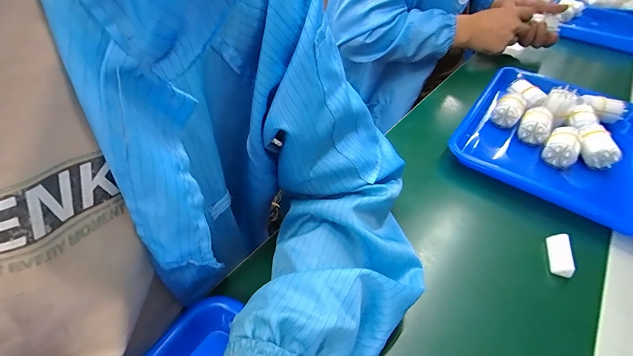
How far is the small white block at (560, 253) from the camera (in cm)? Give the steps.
Edges: (556, 234), (565, 278)
Physical size ~ 4.8 cm
Apparent size = sqrt((565 - 556)**2 + (278 - 234)**2) = 45 px
Focal length ~ 330 px
Depth = focal length * physical size / apparent size = 330 * 4.8 / 45 = 35.2 cm
